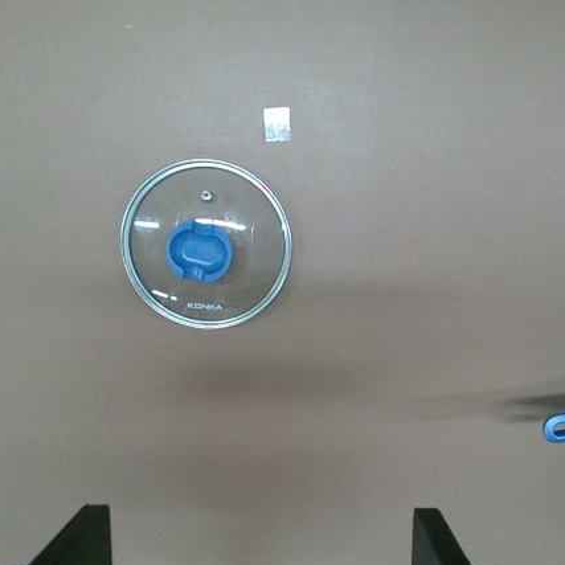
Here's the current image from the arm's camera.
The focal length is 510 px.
(1) pointing at the blue knob: required horizontal and vertical move
A) left: 7.9 cm; up: 9.8 cm B) right: 7.9 cm; down: 9.8 cm C) right: 7.9 cm; up: 9.8 cm D) left: 7.9 cm; down: 9.8 cm
Solution: A
(2) Camera distance of the blue knob?
A) 47.5 cm B) 101.3 cm
Solution: A
